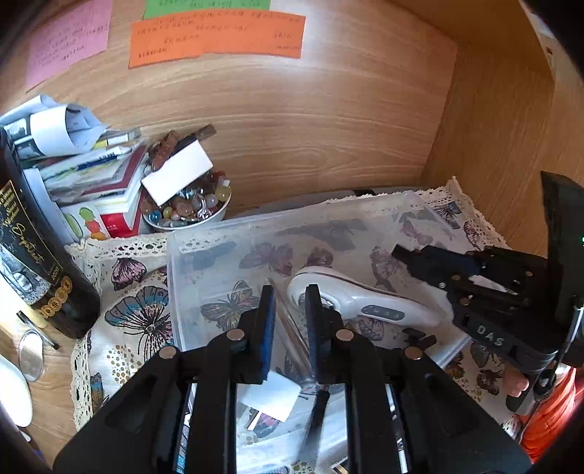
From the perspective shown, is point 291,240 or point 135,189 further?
point 291,240

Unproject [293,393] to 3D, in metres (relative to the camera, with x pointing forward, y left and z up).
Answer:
(0.091, 0.000, -0.078)

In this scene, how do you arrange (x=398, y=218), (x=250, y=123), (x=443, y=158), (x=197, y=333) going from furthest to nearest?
(x=443, y=158)
(x=398, y=218)
(x=250, y=123)
(x=197, y=333)

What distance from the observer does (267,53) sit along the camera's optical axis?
0.652 feet

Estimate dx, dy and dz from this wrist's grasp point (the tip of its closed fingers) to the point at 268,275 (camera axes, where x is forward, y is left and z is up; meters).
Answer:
(0.089, 0.023, -0.005)

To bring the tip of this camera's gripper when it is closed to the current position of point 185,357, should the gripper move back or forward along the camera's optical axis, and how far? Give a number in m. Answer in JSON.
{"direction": "back", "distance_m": 0.062}

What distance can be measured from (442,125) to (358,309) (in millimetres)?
413

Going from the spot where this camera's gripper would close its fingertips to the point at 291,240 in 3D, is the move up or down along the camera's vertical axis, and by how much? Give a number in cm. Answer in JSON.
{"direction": "up", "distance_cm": 2.9}

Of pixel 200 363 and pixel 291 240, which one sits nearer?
pixel 200 363

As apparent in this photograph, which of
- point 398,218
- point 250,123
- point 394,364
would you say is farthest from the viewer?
point 398,218

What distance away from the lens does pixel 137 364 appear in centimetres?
12.8

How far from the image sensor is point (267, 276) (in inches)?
8.60

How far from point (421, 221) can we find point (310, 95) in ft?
0.834

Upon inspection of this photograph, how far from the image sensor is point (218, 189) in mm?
238

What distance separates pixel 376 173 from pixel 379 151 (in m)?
0.045

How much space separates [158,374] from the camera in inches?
2.12

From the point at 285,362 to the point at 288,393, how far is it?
6.9 centimetres

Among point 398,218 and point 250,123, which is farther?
point 398,218

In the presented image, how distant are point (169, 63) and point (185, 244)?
20.8cm

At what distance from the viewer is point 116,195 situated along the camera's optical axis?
153mm

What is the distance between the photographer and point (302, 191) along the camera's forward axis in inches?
14.17

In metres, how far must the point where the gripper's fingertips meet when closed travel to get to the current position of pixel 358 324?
0.096

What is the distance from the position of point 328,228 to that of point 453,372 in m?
0.228

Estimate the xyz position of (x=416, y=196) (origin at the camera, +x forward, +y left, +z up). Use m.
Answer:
(0.343, -0.216, 0.068)

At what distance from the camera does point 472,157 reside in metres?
0.296

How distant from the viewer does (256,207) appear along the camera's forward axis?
0.314 metres

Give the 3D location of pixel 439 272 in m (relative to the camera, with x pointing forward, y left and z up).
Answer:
(0.144, -0.113, -0.028)
